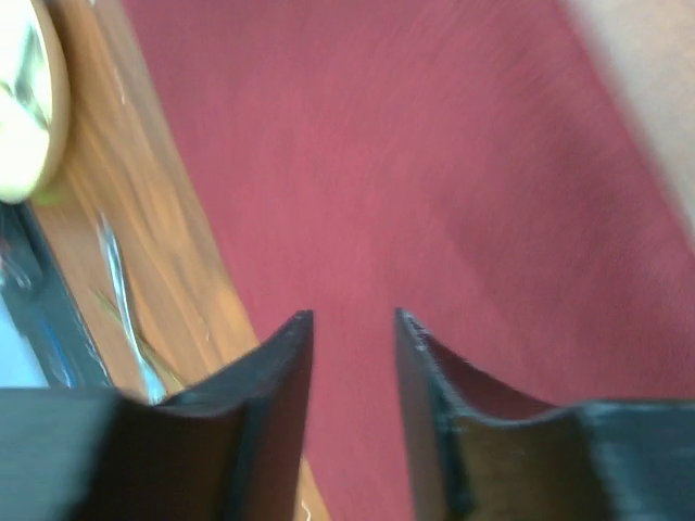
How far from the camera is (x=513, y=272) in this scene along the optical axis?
0.204 m

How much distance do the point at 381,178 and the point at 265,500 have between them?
0.600 feet

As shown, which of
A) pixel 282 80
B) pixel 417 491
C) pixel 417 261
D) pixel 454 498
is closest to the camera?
pixel 454 498

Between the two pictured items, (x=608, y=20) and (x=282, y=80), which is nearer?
(x=608, y=20)

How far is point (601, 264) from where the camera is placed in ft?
0.607

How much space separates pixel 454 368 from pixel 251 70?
244 millimetres

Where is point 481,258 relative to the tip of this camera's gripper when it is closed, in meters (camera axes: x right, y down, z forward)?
(0.063, -0.022, 0.061)

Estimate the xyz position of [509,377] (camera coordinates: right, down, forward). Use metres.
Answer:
(0.076, 0.055, 0.212)

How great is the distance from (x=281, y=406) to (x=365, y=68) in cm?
19.4

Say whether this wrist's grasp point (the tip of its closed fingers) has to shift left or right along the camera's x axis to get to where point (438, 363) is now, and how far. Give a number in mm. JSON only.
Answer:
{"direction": "right", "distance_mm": 20}

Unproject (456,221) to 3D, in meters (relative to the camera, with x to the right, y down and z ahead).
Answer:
(0.050, -0.023, 0.214)

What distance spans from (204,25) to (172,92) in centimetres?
5.4

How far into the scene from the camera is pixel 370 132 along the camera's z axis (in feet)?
0.758

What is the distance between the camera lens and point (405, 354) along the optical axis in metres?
0.116

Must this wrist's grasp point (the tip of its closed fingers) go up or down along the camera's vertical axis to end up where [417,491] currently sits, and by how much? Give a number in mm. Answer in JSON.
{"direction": "down", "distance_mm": 34}

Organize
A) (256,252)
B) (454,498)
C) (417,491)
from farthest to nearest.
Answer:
(256,252) > (417,491) > (454,498)

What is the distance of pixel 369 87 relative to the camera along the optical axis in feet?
0.748

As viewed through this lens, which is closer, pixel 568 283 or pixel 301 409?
pixel 301 409

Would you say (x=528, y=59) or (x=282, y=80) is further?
(x=282, y=80)

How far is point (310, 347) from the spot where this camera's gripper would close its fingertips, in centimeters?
1.8

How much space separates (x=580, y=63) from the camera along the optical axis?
179 mm

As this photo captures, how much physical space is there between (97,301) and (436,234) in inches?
13.73

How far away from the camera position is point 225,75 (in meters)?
0.279

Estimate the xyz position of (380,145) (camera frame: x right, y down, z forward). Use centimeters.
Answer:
(1.3, -6.5, 22.9)

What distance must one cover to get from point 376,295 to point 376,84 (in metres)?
0.115

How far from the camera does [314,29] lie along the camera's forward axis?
240 millimetres

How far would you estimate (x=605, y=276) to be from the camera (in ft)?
0.606
